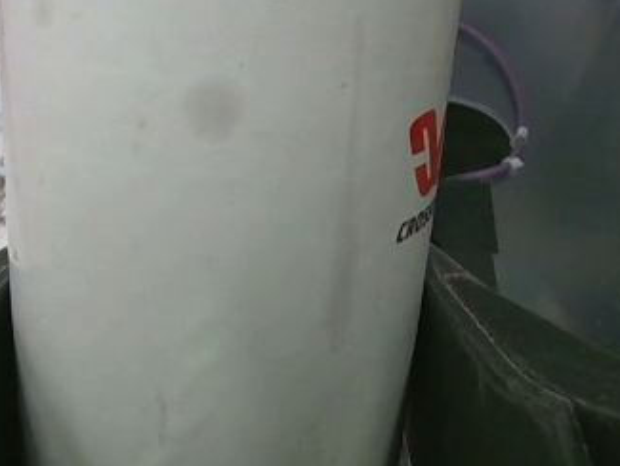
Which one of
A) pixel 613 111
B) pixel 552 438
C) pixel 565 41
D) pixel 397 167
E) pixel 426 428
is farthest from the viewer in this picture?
pixel 565 41

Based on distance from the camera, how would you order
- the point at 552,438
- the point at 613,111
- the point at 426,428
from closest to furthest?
the point at 552,438 → the point at 426,428 → the point at 613,111

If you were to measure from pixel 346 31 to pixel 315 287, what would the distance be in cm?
3.0

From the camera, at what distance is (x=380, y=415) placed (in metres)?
0.107

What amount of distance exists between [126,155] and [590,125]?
595 millimetres

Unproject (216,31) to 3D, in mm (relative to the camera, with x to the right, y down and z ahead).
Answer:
(-10, -21, 75)

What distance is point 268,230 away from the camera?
0.084 m

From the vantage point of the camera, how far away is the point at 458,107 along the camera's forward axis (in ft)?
2.047

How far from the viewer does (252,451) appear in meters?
0.095

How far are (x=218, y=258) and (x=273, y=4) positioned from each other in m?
0.029

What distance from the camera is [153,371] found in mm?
89

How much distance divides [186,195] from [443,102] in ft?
0.127

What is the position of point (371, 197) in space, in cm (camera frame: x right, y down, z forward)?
(0.7, -0.4, 8.9)

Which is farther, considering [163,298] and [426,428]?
[426,428]

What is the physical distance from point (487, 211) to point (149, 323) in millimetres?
482

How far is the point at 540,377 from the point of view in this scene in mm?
83

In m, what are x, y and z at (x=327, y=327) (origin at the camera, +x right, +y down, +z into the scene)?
(0.002, 0.011, 0.093)

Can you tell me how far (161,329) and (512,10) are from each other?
707 millimetres

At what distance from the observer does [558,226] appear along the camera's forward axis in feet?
1.775

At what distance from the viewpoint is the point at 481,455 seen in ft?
0.297

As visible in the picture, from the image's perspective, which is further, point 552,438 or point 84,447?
point 84,447

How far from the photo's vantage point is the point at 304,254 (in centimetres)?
8.7
